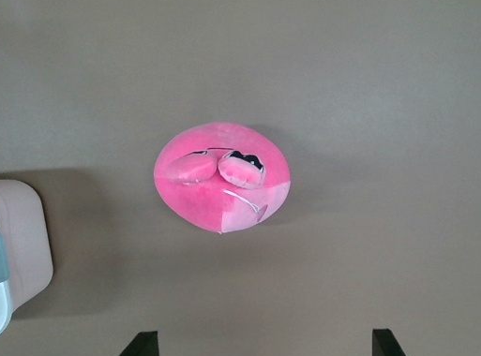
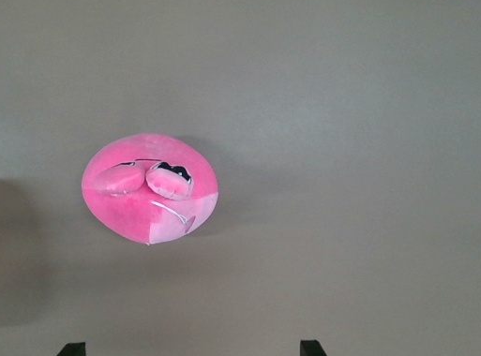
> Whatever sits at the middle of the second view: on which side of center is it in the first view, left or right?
Right
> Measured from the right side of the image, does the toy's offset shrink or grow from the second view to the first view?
Shrink
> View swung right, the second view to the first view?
No
